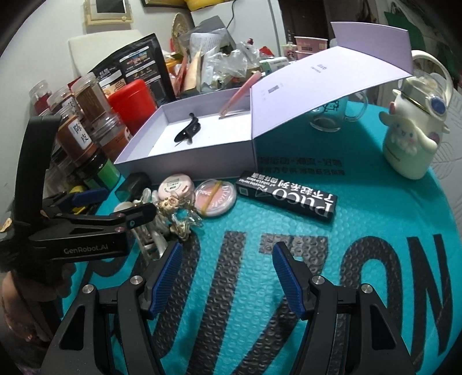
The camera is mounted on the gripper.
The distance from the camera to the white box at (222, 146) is 8.0 inches.
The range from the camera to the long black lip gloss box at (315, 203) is 6.5 inches.
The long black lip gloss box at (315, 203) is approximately 1.2 inches in width.
